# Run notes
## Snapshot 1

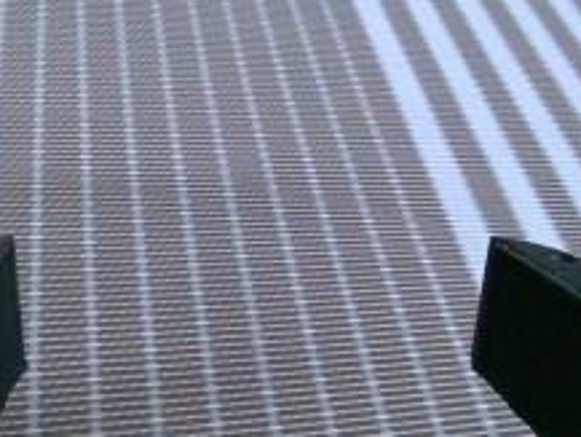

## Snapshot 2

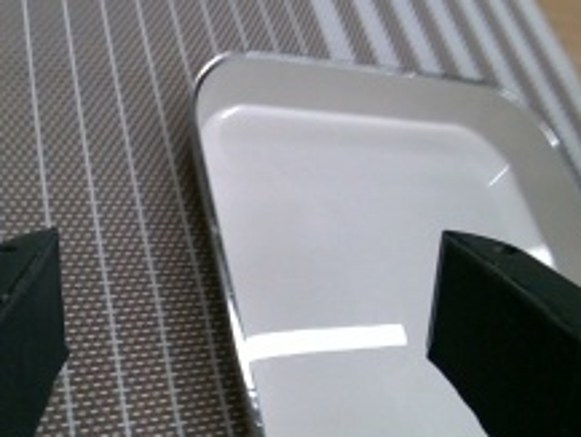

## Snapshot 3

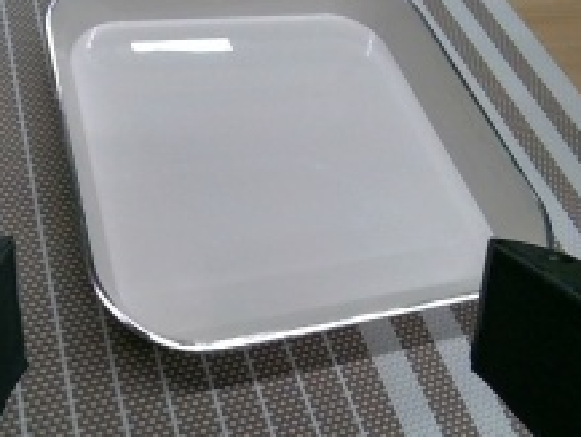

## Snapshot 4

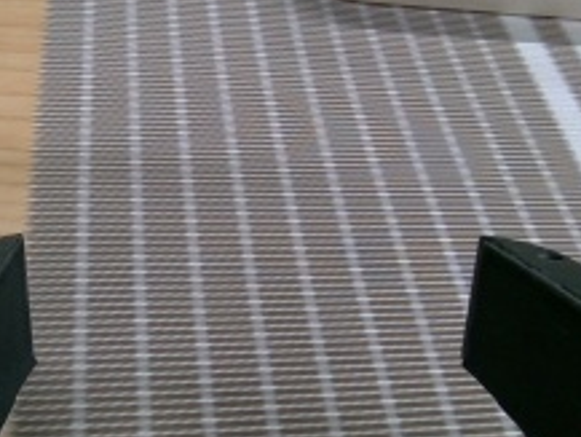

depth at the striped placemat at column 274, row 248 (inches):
5.6
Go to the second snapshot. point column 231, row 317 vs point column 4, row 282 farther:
point column 231, row 317
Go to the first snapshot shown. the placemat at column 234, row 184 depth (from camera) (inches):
6.4
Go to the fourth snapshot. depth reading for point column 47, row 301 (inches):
4.7
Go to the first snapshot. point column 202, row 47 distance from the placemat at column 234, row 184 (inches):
2.2
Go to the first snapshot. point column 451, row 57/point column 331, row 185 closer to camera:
point column 331, row 185
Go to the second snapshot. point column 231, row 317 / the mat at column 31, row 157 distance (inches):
2.7
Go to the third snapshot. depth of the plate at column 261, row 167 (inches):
8.2
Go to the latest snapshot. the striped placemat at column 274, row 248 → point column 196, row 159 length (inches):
1.2
